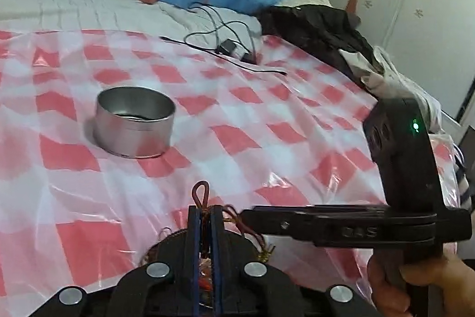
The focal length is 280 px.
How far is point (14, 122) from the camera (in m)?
0.250
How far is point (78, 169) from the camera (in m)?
0.242
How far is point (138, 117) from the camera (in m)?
0.374
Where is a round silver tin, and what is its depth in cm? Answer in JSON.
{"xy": [135, 127], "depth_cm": 29.6}
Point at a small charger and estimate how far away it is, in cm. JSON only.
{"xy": [229, 48], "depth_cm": 84.7}
